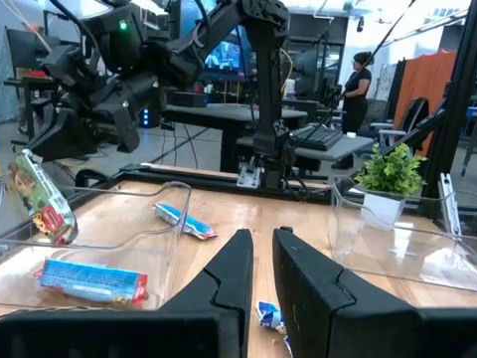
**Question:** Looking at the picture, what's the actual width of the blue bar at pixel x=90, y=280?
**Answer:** Maybe 0.038m.

